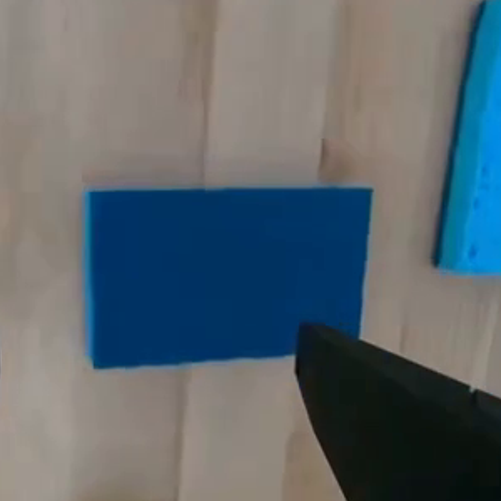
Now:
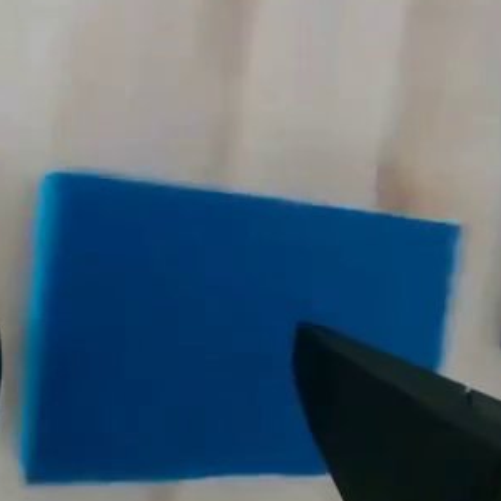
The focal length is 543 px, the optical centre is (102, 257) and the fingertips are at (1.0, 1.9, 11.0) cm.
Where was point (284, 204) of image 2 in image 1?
[242, 191]
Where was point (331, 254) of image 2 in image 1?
[279, 219]
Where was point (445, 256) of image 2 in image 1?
[364, 211]
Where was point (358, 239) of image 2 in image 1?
[297, 207]
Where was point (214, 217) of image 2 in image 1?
[194, 206]
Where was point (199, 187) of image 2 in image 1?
[186, 188]
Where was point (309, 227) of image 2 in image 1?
[261, 203]
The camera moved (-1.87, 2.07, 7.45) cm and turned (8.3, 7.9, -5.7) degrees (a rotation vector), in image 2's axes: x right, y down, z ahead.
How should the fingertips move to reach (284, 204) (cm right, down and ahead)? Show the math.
Match in image 1: (242, 191)
Lens distortion: small
Without the rotation = (242, 191) rotated by (-8.3, -7.9, 5.7) degrees = (166, 281)
Shift in x = 166 - 284 = -118 px
Pixels from centre = 166 - 102 = 64 px
Depth = (focal length · move right - pixels from centre · move ahead) / shift = (543 · (-1.87) - 64 · 7.45) / (-118) = (-1015.41 - 476.8) / (-118) = -1492.21 / (-118) = 12.6 cm
Right of the camera = (x - centre x) · depth / focal length = (284 - 102) · 12.6 / 543 = 4.2 cm
Down from the camera = (y - centre y) · depth / focal length = (204 - 257) · 12.6 / 543 = -1.2 cm
Offset = (right, down, depth) - fingertips = (4.2, -1.2, 12.6) - (1.0, 1.9, 11.0) = (3.2, -3.1, 1.6) cm
Would closing now pinch that exact spot? no
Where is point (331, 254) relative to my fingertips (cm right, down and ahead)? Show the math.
Match in image 1: (279, 219)
Lens distortion: small
Without the rotation = (279, 219) rotated by (-8.3, -7.9, 5.7) degrees = (199, 311)
Shift in x = 199 - 331 = -132 px
Pixels from centre = 199 - 102 = 97 px
Depth = (focal length · move right - pixels from centre · move ahead) / shift = (543 · (-1.87) - 97 · 7.45) / (-132) = (-1015.41 - 722.65) / (-132) = -1738.06 / (-132) = 13.2 cm
Right of the camera = (x - centre x) · depth / focal length = (331 - 102) · 13.2 / 543 = 5.6 cm
Down from the camera = (y - centre y) · depth / focal length = (254 - 257) · 13.2 / 543 = -0.1 cm
Offset = (right, down, depth) - fingertips = (5.6, -0.1, 13.2) - (1.0, 1.9, 11.0) = (4.6, -2.0, 2.2) cm
Would closing now pinch that exact spot? no
